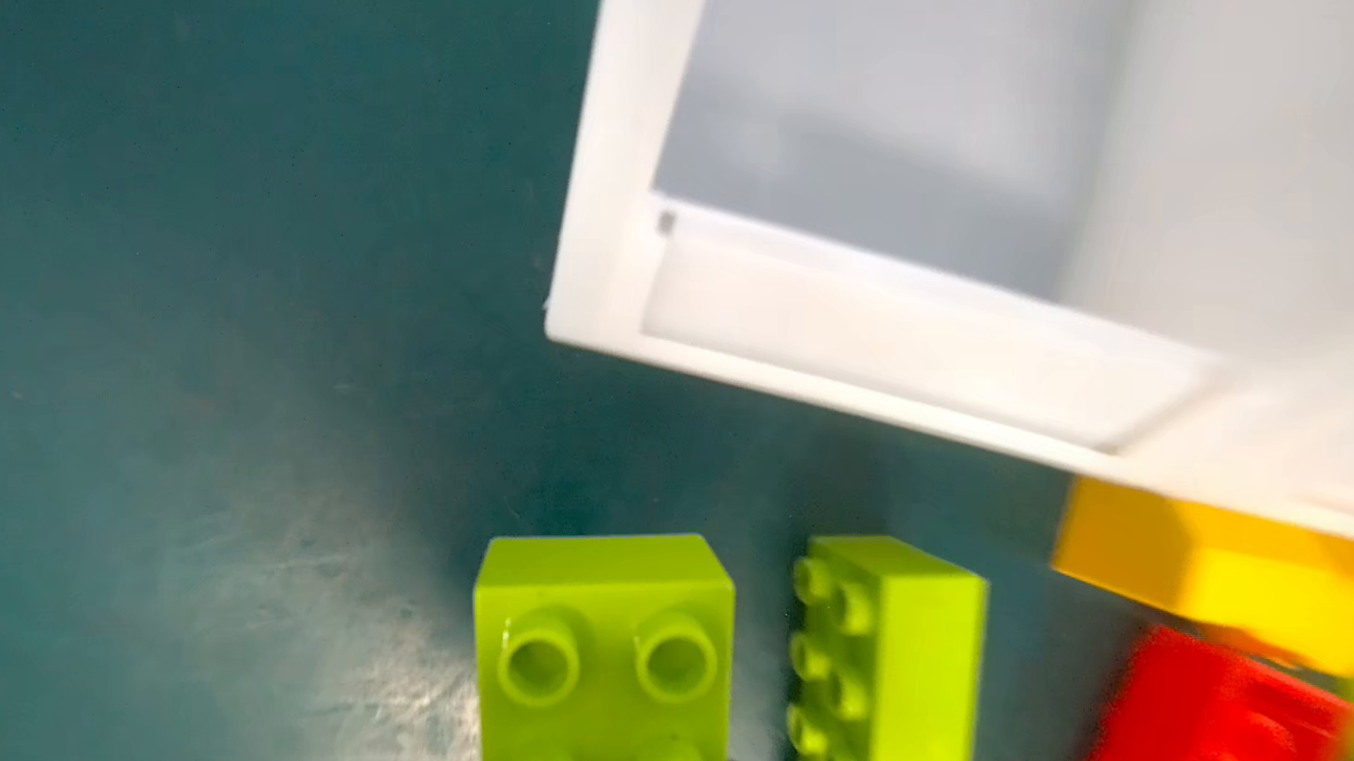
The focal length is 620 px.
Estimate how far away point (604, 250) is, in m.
0.088
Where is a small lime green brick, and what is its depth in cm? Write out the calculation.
Pixel: (603, 617)
Endpoints: (482, 741), (726, 741)
Size in the image = 726 - 482 = 244 px
Real size ≈ 3.1 cm
Depth = focal length * real size / size in the image = 620 * 3.1 / 244 = 7.9 cm
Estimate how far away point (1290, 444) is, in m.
0.098
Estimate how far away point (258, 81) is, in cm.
12.1
